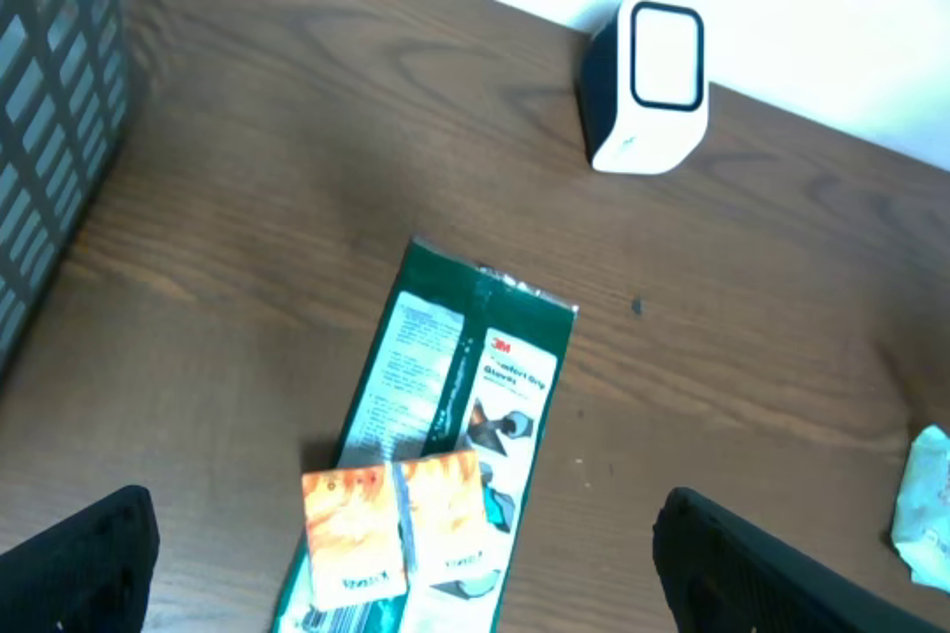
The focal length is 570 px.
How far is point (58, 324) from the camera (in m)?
0.358
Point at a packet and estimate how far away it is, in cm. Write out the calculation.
Location: (928, 512)
Edges: (926, 428), (926, 584)
Span in the image = 584 − 428 = 156 px
True span ≈ 13.2 cm
Depth = focal length × true span / span in the image = 570 × 13.2 / 156 = 48.2 cm
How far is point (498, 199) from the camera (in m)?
0.470
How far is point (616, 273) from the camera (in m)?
0.480
